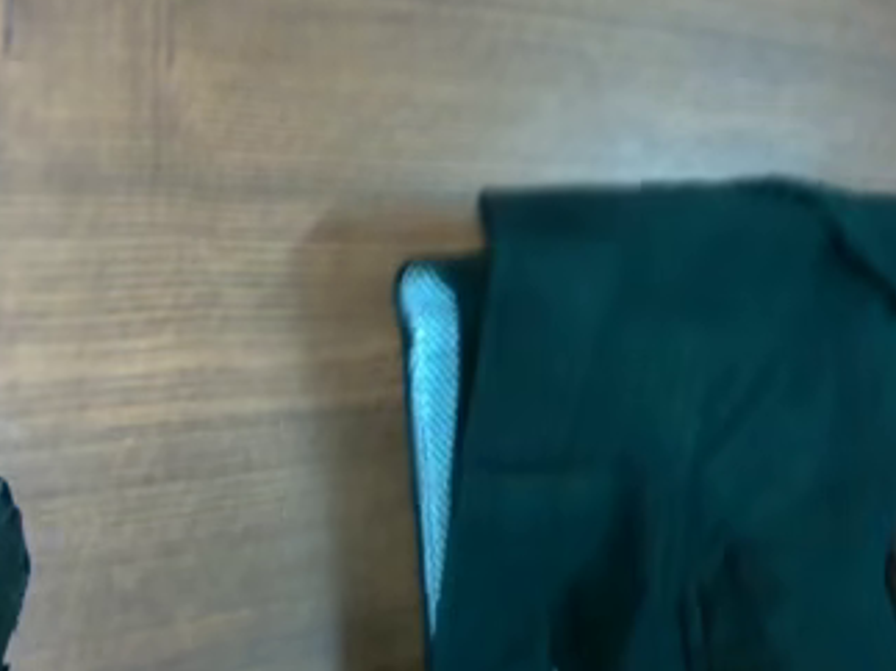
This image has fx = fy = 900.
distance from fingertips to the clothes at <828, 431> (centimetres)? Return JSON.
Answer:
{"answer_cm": 22}
